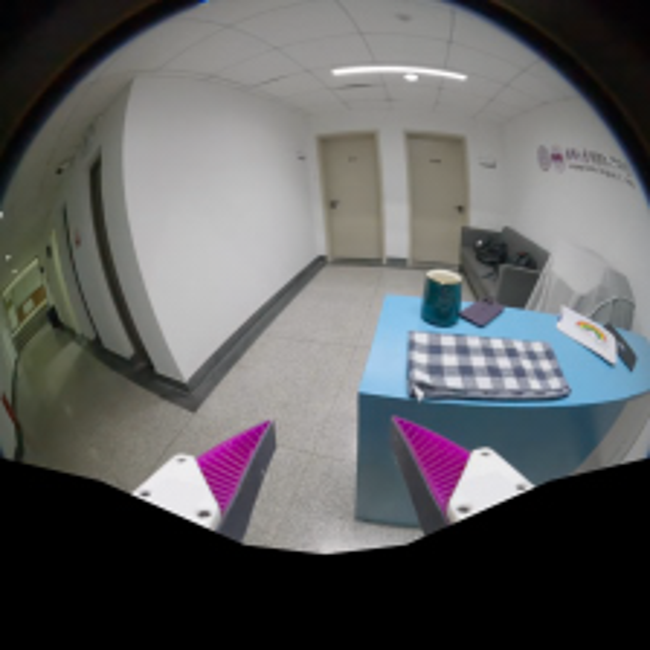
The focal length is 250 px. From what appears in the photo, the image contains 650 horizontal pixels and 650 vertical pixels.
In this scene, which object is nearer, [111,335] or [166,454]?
[166,454]

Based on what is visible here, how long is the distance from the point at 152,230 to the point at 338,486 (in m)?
1.843

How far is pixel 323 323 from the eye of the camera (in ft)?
8.095

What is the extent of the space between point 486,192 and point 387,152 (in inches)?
62.99

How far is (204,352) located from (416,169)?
367.5cm

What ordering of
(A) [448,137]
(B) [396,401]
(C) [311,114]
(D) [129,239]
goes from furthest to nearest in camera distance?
(C) [311,114] → (A) [448,137] → (D) [129,239] → (B) [396,401]

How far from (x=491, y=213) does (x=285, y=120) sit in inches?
127.67

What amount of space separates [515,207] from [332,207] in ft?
9.532

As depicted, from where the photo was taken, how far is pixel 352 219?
3.816 metres

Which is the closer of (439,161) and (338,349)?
(338,349)

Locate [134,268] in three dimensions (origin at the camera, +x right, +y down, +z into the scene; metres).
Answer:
(-1.216, -0.356, 1.248)

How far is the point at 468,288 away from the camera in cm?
286.5

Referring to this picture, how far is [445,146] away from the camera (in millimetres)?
2768

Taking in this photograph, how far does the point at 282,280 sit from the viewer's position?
3062mm

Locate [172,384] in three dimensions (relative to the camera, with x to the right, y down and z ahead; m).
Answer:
(-1.209, 0.477, 1.707)

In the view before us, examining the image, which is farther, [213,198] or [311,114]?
[311,114]

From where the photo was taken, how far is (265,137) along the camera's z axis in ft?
7.345

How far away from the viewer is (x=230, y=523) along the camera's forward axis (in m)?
0.064

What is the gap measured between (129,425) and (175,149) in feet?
6.765

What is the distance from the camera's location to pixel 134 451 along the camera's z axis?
1.160 meters

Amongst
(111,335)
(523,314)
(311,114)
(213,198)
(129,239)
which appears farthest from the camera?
(311,114)

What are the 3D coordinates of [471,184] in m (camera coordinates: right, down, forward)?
(2.152, -2.062, 2.844)

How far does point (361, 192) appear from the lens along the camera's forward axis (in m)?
3.566
